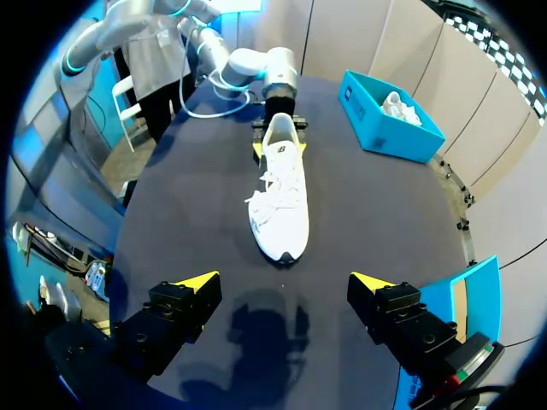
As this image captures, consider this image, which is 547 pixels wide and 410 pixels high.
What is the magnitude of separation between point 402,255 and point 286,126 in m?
0.381

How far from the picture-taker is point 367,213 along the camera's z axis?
0.382m

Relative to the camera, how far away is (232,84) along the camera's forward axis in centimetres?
39.8

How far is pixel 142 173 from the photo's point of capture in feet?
1.246

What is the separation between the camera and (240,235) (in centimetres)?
33.3

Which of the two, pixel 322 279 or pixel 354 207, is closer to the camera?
pixel 322 279

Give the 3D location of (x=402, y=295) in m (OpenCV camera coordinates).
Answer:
(0.058, 0.043, 0.069)

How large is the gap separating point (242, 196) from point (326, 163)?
225 millimetres

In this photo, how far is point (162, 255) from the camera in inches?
11.53

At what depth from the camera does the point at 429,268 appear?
12.85 inches

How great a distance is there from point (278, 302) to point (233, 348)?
4.72 inches

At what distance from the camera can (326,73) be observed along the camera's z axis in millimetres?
1443

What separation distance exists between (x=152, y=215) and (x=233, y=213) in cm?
20.0

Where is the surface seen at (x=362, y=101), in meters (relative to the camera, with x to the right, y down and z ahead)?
(0.241, -0.341, 0.452)

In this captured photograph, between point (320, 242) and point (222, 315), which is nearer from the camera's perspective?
point (222, 315)

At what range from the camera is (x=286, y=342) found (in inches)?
9.70

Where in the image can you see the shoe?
[282, 196]

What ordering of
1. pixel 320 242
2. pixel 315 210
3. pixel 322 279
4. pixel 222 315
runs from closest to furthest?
1. pixel 222 315
2. pixel 322 279
3. pixel 320 242
4. pixel 315 210
